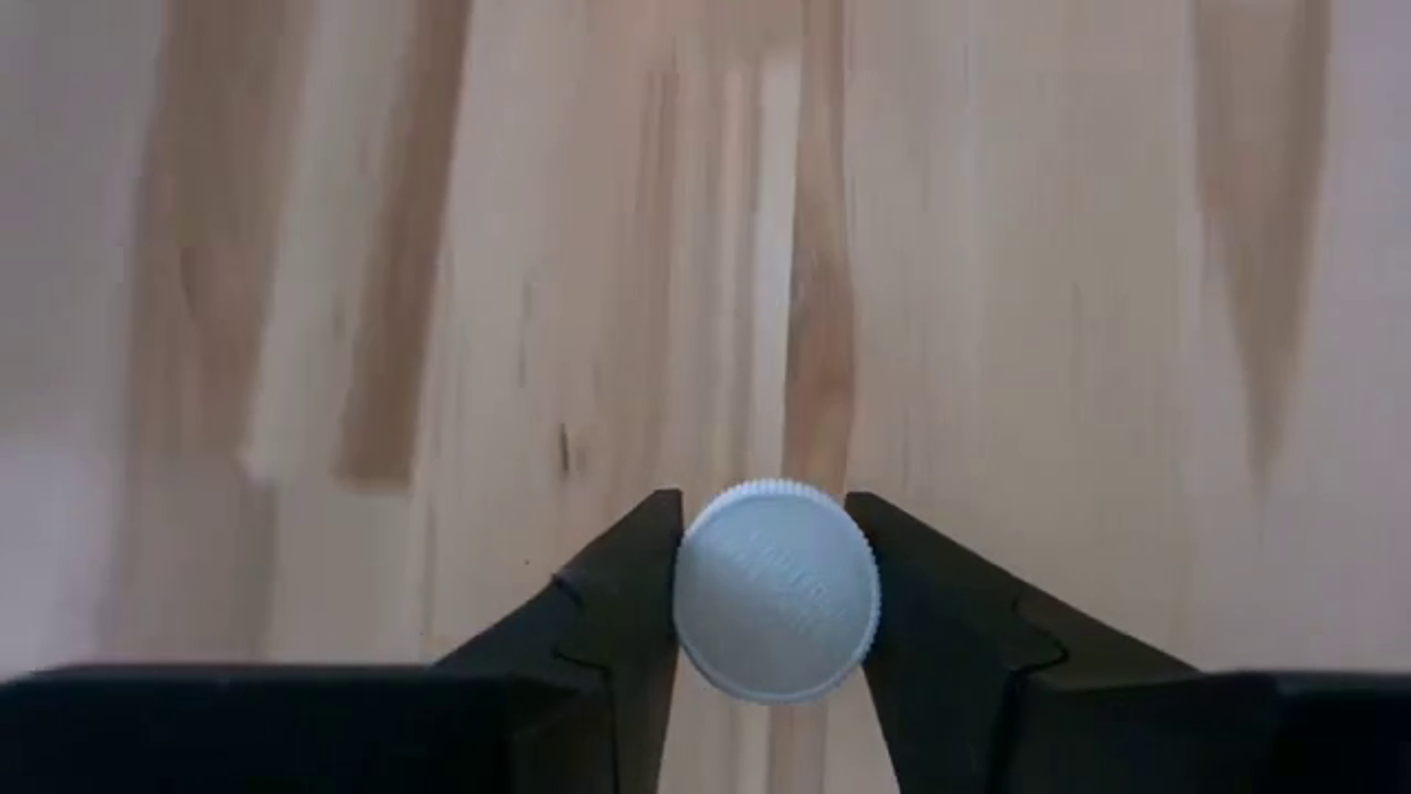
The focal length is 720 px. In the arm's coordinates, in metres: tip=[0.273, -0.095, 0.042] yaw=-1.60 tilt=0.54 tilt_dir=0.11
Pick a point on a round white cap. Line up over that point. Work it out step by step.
Round white cap: pixel (772, 594)
Going straight down, the gripper lands at: (776, 527)
Offset right in the image ≈ -0.001 m
Offset up in the image ≈ -0.008 m
Image right, in the arm's axes = (cos(yaw), sin(yaw)) = (cos(-1.60), sin(-1.60)) = (-0.029, -1.000)
Image up, in the arm's axes = (-sin(yaw), cos(yaw)) = (1.000, -0.029)
Move = offset right * image right + offset up * image up = -0.001 * (-0.029, -1.000) + (-0.008) * (1.000, -0.029) = (-0.008, 0.001) m
New position = tip + move = (0.273, -0.095) + (-0.008, 0.001) = (0.265, -0.094) m
Distance to move = sqrt((-0.008)^2 + 0.001^2) = 0.008 m
Lined up before the move (within 0.02 m)? 0.008 < 0.02, so yes
